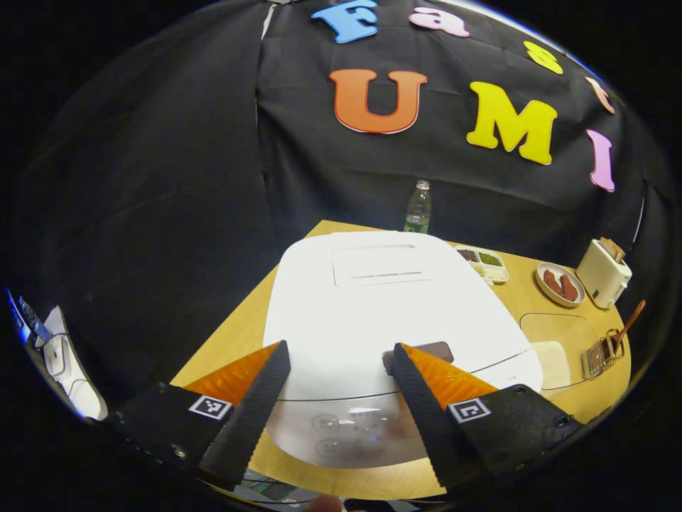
The direct distance between the surface at (x=179, y=236) and the white rice cooker located at (x=388, y=306) works out to 607 millimetres.
The distance between the lens and the white rice cooker located at (x=388, y=306) is 213 millimetres.
Between the surface at (x=163, y=263) and the surface at (x=393, y=141), the distance is 778 millimetres.
